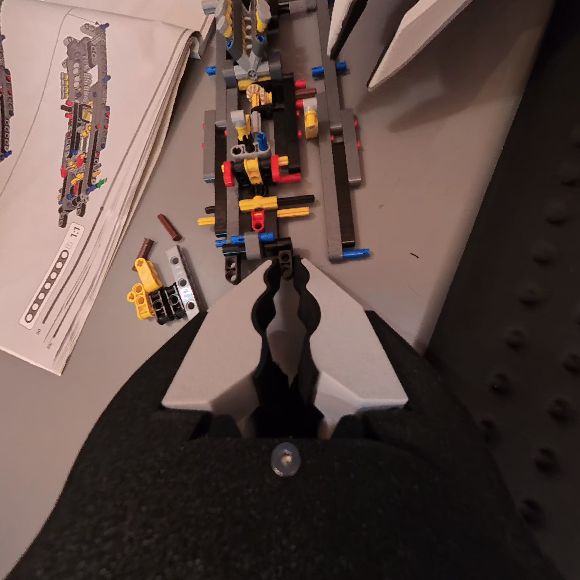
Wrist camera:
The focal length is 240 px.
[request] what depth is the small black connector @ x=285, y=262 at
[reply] The small black connector @ x=285, y=262 sits about 14.0 cm away.
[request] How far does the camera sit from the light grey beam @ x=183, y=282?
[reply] It's about 15.6 cm away.
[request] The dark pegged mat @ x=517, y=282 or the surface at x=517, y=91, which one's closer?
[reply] Going with the dark pegged mat @ x=517, y=282.
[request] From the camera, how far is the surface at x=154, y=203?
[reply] It's about 17.5 cm away.
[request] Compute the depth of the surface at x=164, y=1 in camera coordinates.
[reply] It's 20.4 cm away.
